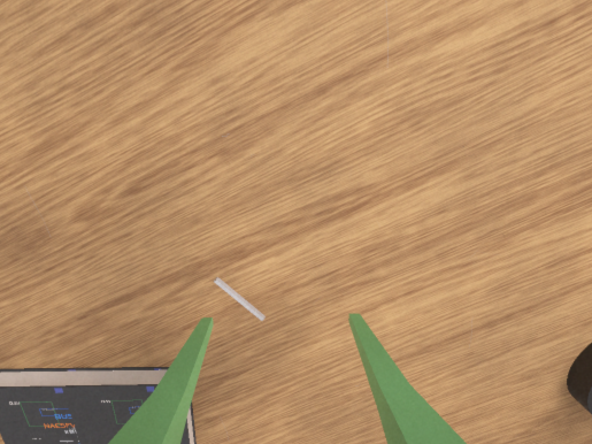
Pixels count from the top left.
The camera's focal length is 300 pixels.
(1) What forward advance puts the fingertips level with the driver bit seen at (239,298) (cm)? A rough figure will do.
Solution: 5cm
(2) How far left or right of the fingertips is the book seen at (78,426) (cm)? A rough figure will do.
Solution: 14cm left
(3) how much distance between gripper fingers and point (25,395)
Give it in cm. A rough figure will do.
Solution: 18cm
